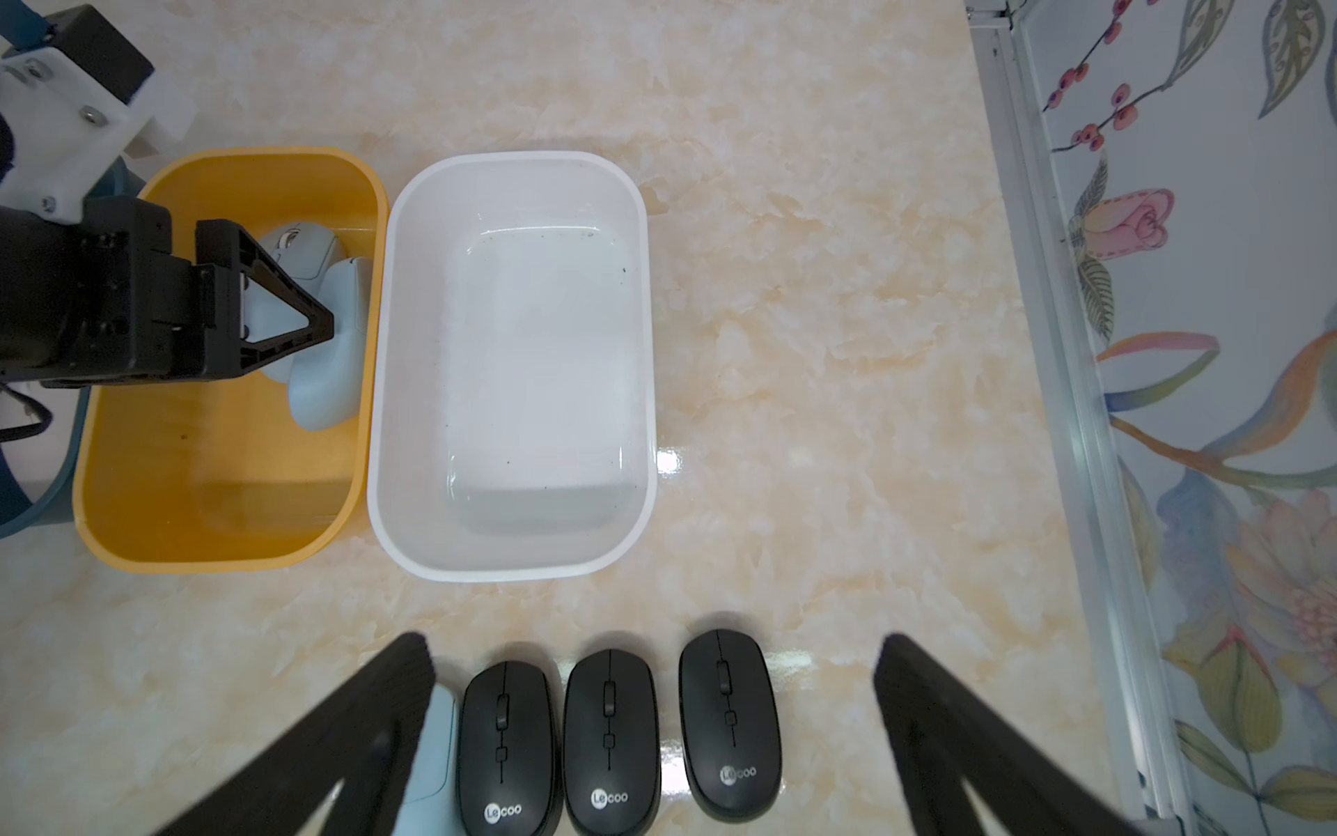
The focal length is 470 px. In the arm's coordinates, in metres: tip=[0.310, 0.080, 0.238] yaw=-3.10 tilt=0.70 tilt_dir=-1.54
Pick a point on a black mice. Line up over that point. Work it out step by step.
Black mice: at (611, 740)
Going straight down, the gripper lands at: (653, 568)
Offset right in the picture ~ -0.025 m
Offset up in the picture ~ -0.086 m
Picture right, in the arm's axes = (cos(yaw), sin(yaw)) = (cos(-3.10), sin(-3.10)) = (-0.999, -0.042)
Picture up, in the arm's axes = (-sin(yaw), cos(yaw)) = (0.042, -0.999)
Move = offset right * picture right + offset up * picture up = -0.025 * (-0.999, -0.042) + (-0.086) * (0.042, -0.999) = (0.021, 0.087) m
New position = tip + move = (0.310, 0.080) + (0.021, 0.087) = (0.331, 0.167) m
Length of the move = sqrt(0.021**2 + 0.087**2) = 0.089 m
Already lined up (within 0.02 m)? 0.089 >= 0.02, so no
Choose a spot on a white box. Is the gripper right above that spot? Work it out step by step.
White box: at (520, 573)
Going straight down, the gripper lands at: (653, 568)
Offset right in the picture ~ -0.072 m
Offset up in the picture ~ 0.003 m
Picture right, in the arm's axes = (cos(yaw), sin(yaw)) = (cos(-3.10), sin(-3.10)) = (-0.999, -0.042)
Picture up, in the arm's axes = (-sin(yaw), cos(yaw)) = (0.042, -0.999)
Move = offset right * picture right + offset up * picture up = -0.072 * (-0.999, -0.042) + 0.003 * (0.042, -0.999) = (0.072, 0.000) m
New position = tip + move = (0.310, 0.080) + (0.072, 0.000) = (0.382, 0.080) m
Length of the move = sqrt(0.072**2 + 0.000**2) = 0.072 m
Lined up (within 0.02 m)? 0.072 >= 0.02, so no
